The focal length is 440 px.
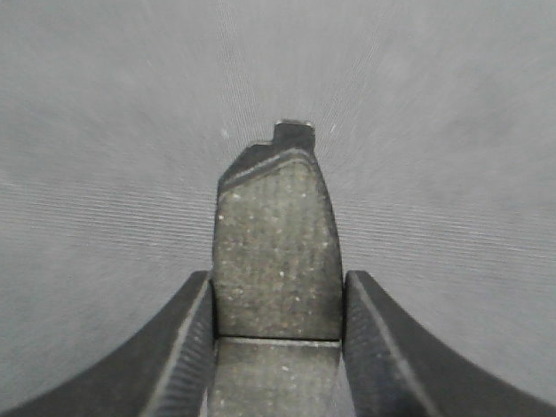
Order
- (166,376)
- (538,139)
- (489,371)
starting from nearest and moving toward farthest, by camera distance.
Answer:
(166,376), (489,371), (538,139)

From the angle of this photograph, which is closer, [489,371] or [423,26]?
[489,371]

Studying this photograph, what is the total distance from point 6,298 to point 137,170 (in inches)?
4.11

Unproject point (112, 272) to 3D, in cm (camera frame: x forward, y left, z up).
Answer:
(26.3, 9.8, -3.8)

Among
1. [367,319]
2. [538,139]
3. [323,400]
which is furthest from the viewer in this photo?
[538,139]

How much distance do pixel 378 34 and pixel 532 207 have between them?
15.1 centimetres

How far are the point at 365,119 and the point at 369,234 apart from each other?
0.076 meters

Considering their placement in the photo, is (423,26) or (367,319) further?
(423,26)

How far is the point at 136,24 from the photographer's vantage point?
30.1 centimetres

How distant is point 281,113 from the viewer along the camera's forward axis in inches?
11.26

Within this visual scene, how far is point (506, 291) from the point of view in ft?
0.856

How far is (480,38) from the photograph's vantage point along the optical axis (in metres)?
0.300

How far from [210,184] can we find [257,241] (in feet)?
0.553

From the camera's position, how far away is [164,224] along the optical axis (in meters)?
0.269

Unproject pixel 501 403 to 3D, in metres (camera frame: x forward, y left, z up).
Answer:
(0.063, -0.031, -0.027)

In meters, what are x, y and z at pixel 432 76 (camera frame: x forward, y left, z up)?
(0.293, -0.103, 0.089)

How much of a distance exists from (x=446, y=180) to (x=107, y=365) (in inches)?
9.69

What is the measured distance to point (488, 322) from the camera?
25.7 cm

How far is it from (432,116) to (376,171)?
0.054m

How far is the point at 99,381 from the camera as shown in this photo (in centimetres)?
7.0

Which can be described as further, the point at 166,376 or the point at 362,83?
the point at 362,83

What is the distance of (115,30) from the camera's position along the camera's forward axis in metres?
0.300

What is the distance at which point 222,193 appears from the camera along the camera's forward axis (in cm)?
11.2
